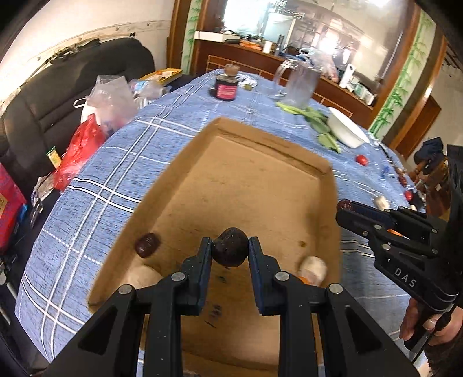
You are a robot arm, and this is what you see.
> is the dark round fruit at (230,248) over 60 mm wide
(A) No
(B) Yes
A
> Of the dark round fruit at (230,248) and the white bowl, which lies nearer to the camera?
(A) the white bowl
(B) the dark round fruit
B
> I want to know how far the tomato at (360,159) is from the camera.
(A) 1101 mm
(B) 624 mm
(C) 1942 mm
(D) 354 mm
D
